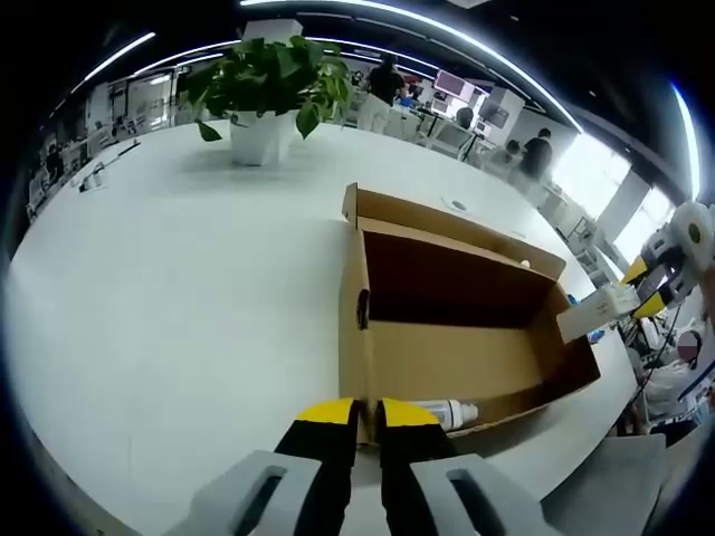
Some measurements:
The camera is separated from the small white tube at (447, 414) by 166 millimetres.
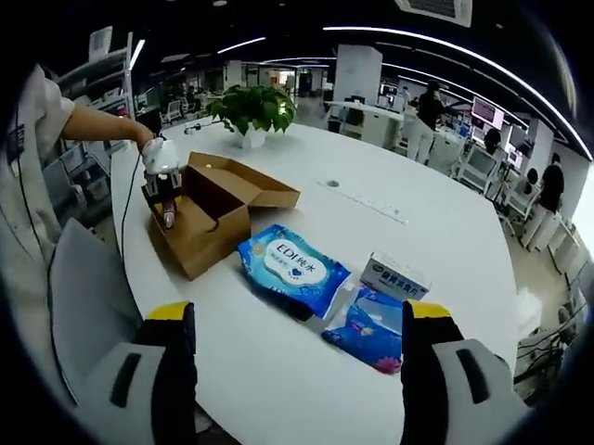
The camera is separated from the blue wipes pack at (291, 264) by 306 millimetres.
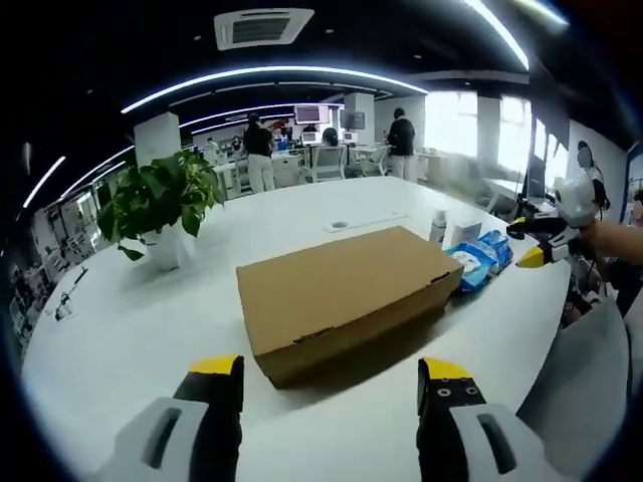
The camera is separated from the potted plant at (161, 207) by 337 millimetres.
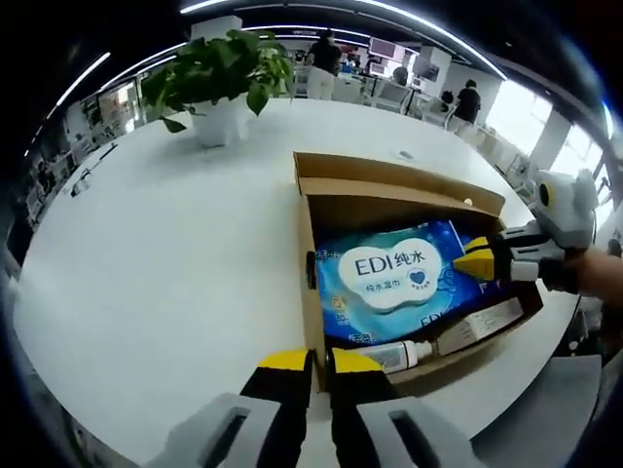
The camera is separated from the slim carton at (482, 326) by 144 millimetres.
